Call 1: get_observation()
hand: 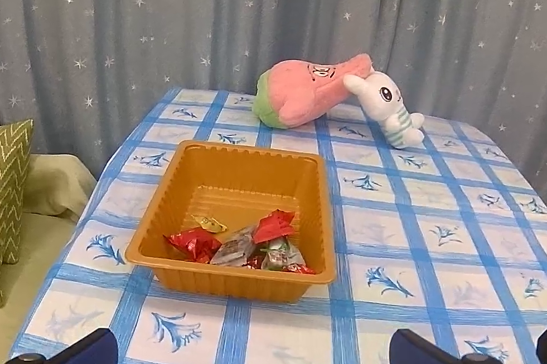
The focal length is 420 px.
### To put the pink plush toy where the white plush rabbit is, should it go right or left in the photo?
right

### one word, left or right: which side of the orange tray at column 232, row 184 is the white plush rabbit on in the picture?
right

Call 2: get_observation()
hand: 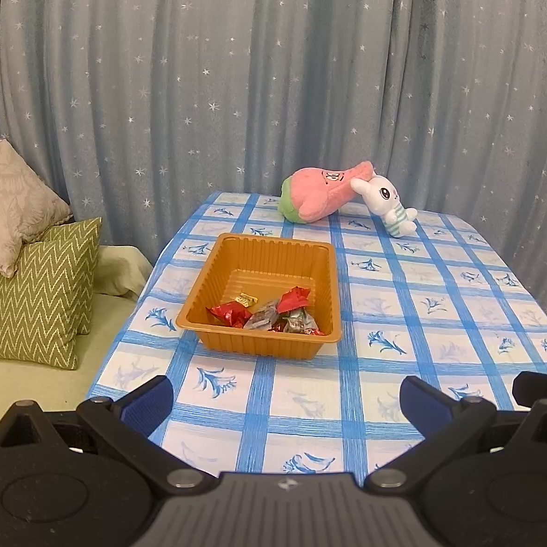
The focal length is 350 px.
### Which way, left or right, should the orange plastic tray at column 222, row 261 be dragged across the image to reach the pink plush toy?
right

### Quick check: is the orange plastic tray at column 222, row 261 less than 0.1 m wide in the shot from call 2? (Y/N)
N

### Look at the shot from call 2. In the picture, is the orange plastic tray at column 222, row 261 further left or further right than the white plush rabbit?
left

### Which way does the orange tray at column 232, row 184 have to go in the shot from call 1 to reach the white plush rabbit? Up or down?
up

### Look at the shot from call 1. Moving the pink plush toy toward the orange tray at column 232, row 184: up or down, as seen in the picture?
down

